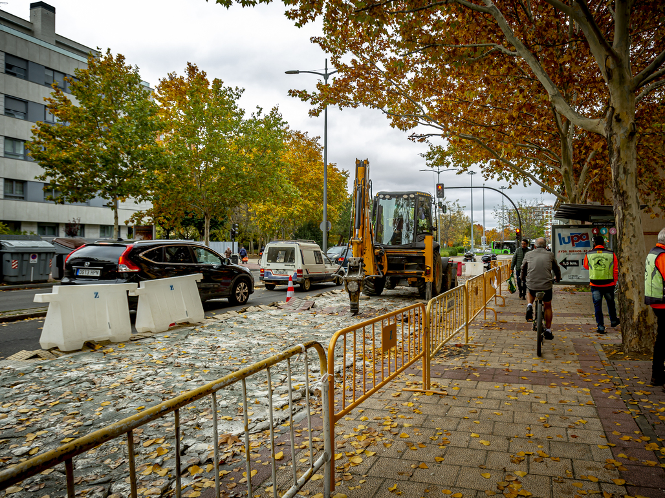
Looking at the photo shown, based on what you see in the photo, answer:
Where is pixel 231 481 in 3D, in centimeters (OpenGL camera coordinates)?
(-73, -171, -328)

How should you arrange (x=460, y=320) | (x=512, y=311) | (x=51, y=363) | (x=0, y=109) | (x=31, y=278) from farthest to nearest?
(x=0, y=109)
(x=31, y=278)
(x=512, y=311)
(x=460, y=320)
(x=51, y=363)

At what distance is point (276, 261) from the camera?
17.6m

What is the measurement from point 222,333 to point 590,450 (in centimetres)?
687

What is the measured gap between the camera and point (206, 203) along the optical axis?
90.2ft

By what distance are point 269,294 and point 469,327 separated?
8.49 m

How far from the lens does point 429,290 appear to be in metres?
13.1

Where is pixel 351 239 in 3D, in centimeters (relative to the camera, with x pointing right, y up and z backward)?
(55, 27, -1244)

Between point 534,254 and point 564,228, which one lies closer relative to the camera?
point 534,254

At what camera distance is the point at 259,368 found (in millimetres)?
2659

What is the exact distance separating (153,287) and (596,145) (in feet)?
40.4

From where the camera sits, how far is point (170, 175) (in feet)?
84.0

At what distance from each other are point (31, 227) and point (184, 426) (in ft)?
119

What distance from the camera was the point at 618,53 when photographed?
674cm

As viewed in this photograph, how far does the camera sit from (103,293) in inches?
308

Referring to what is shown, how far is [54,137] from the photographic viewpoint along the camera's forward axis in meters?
21.0

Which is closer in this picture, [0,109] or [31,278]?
[31,278]

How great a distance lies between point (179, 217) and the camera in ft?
96.3

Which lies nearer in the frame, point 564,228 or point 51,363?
point 51,363

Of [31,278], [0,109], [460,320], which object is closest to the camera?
[460,320]

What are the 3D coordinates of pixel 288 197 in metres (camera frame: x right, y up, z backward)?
(-3.24, 3.77, -32.87)

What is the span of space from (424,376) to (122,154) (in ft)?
69.6

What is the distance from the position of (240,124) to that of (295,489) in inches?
1062
